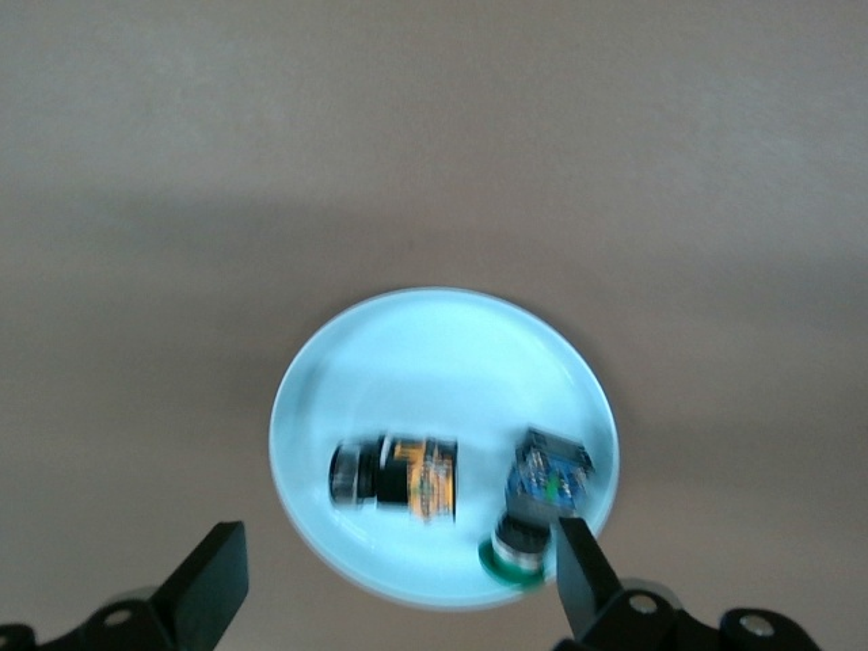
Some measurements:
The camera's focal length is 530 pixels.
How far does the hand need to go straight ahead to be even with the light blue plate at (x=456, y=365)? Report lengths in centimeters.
12
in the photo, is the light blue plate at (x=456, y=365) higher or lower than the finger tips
higher
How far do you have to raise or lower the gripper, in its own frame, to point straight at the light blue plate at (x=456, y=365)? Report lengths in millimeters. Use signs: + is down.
-34
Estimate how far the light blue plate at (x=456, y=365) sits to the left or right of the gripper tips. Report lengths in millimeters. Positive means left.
-20
